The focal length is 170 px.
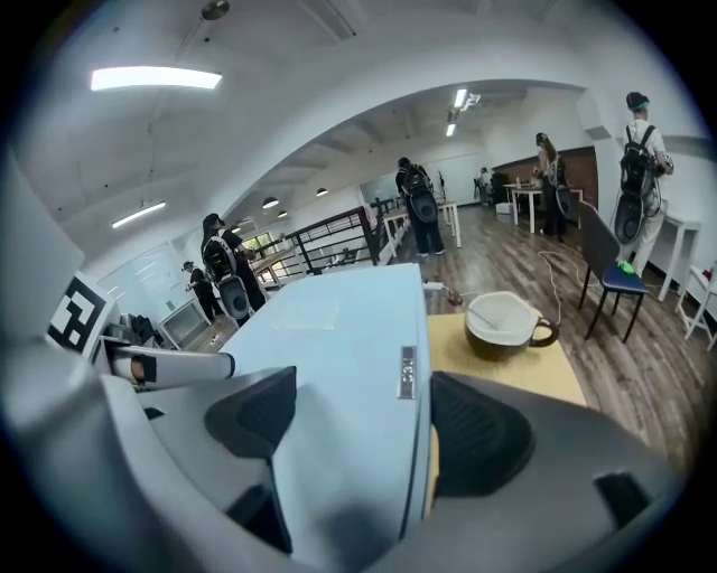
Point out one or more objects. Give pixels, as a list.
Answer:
- strip light (154, 80)

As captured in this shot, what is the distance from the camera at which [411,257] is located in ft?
9.09

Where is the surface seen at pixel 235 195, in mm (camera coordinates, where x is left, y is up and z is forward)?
(2701, 2006, 2888)

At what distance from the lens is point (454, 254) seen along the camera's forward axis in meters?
2.40

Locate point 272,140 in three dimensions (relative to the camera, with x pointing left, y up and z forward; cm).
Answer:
(145.1, 243.5, 206.5)

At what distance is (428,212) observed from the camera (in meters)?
2.13

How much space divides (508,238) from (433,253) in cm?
147.8

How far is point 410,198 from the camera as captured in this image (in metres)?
2.19

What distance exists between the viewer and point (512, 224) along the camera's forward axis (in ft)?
9.66

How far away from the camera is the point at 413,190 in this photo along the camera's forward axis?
82.42 inches

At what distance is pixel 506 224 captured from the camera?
9.977 ft

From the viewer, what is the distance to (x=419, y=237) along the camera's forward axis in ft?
8.33

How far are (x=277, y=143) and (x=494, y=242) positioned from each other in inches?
156.38

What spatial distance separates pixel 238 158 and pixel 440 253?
4.23 meters
